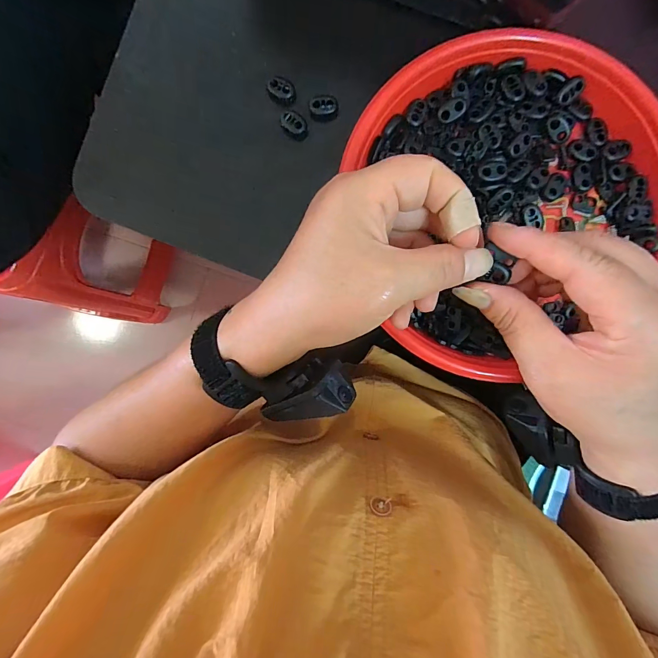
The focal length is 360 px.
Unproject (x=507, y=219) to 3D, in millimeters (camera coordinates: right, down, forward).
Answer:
(134, -82, 269)

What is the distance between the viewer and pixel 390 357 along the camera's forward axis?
0.357 meters

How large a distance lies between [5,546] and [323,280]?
0.689ft

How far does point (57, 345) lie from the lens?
108.1 cm

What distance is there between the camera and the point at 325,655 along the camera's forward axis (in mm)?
158

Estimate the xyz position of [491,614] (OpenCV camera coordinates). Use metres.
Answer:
(0.076, 0.133, 0.167)

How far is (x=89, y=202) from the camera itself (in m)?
0.285

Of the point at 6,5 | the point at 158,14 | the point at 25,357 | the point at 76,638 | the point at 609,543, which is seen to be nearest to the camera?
the point at 76,638

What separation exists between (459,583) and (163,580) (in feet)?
0.483

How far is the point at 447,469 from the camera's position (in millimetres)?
256

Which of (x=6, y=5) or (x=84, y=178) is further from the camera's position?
(x=6, y=5)

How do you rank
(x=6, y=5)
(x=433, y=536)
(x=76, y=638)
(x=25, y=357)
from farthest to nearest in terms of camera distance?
1. (x=25, y=357)
2. (x=6, y=5)
3. (x=433, y=536)
4. (x=76, y=638)

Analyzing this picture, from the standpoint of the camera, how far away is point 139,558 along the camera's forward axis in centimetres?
17.6

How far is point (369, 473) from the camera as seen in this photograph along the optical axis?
23.8 centimetres

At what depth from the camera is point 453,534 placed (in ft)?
0.662

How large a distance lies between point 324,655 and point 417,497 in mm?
94

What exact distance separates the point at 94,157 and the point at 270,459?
26.9cm

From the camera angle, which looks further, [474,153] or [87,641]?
[474,153]

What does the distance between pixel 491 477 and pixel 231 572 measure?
19.0cm

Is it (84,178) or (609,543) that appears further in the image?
(84,178)

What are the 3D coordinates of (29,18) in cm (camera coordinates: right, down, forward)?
(-38.0, -39.4, 45.4)

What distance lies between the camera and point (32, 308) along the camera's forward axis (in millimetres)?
995

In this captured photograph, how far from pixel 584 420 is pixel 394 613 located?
0.446ft
